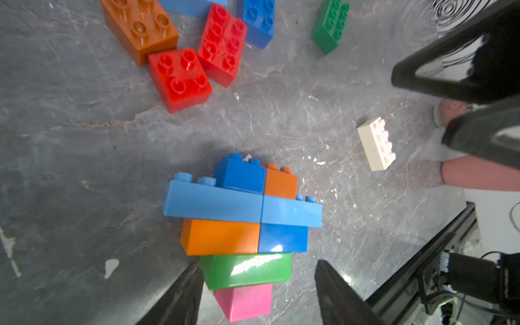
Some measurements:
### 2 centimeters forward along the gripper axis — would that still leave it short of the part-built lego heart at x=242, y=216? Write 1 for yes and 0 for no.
1

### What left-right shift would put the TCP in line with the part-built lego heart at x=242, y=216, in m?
0.011 to the left

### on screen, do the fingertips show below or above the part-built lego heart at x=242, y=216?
below

